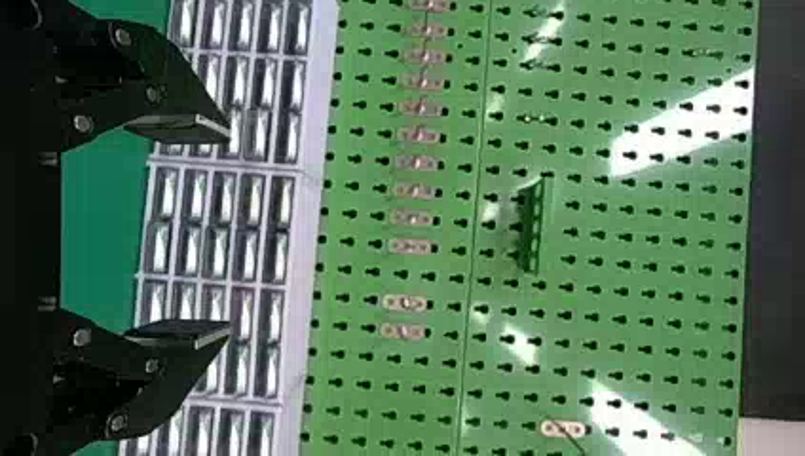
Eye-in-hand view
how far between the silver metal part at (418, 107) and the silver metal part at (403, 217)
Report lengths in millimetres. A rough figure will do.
approximately 201 mm
